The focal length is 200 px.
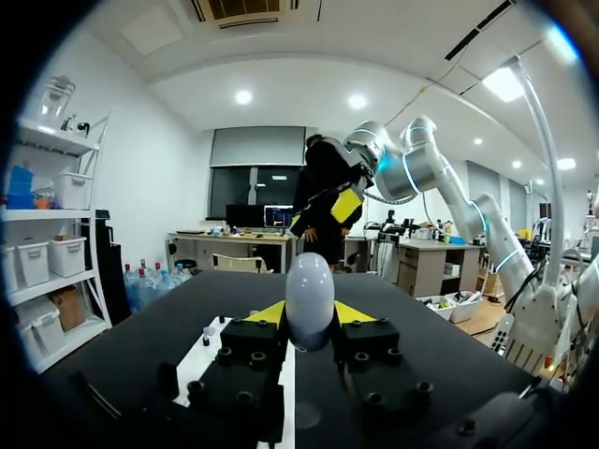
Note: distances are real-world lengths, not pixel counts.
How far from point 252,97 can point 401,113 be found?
77.79 inches

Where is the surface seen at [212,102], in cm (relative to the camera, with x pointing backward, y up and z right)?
(-199.7, 167.5, -127.2)

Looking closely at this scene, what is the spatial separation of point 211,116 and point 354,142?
9.798 feet

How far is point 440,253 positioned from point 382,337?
1987mm

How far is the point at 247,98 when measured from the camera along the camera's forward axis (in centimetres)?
204.5

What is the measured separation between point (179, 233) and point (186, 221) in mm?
439

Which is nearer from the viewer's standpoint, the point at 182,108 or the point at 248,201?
the point at 182,108

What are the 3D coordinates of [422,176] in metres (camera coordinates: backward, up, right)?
(-0.365, 0.113, 0.246)

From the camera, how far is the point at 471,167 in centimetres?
295.1

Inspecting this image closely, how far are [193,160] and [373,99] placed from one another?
9.515 ft

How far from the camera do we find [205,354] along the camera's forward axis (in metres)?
0.213

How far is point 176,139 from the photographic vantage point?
2.189m

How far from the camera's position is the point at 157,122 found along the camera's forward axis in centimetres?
167.4

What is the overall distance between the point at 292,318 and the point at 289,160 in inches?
124.98

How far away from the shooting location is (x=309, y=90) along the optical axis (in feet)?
6.277

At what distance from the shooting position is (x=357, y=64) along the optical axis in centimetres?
136.0

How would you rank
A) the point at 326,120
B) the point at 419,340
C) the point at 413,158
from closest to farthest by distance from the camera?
the point at 419,340, the point at 413,158, the point at 326,120

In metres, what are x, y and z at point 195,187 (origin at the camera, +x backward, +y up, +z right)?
(-2.910, 0.698, -1.933)

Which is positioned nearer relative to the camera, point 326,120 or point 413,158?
point 413,158

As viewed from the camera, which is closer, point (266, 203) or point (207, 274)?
point (207, 274)

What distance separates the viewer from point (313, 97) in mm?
2074

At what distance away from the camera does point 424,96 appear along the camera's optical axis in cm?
161.5

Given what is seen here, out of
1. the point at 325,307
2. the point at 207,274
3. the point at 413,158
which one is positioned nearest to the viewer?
the point at 325,307
